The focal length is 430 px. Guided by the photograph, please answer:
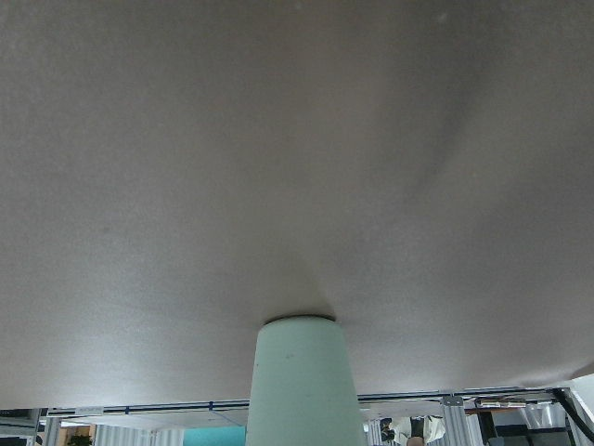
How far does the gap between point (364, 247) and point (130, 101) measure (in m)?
0.115

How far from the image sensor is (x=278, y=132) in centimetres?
11.5

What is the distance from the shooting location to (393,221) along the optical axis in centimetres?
16.6

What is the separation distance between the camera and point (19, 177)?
0.420 ft

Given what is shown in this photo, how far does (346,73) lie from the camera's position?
9.8 centimetres

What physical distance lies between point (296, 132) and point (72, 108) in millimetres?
55

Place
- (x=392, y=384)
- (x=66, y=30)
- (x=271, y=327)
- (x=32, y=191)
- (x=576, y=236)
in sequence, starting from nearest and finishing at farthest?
(x=66, y=30), (x=32, y=191), (x=576, y=236), (x=271, y=327), (x=392, y=384)

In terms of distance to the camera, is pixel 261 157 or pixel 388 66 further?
pixel 261 157

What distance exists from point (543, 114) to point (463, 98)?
2.5cm

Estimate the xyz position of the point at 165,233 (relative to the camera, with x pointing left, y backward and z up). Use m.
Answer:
(0.050, -0.165, -0.003)

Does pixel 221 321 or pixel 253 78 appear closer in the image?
pixel 253 78

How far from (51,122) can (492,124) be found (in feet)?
0.375

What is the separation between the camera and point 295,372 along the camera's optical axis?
25.1cm

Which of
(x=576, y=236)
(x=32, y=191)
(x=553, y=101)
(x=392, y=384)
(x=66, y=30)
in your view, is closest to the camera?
(x=66, y=30)

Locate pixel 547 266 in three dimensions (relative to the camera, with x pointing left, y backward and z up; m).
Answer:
(-0.127, -0.220, -0.021)

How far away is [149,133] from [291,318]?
0.607ft

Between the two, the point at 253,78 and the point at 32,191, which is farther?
the point at 32,191

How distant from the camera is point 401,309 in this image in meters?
0.279

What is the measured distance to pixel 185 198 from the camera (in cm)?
14.3

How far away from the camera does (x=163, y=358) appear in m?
0.380

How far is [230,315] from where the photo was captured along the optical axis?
0.270 m

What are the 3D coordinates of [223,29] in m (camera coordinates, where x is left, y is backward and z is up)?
(0.015, -0.086, 0.039)
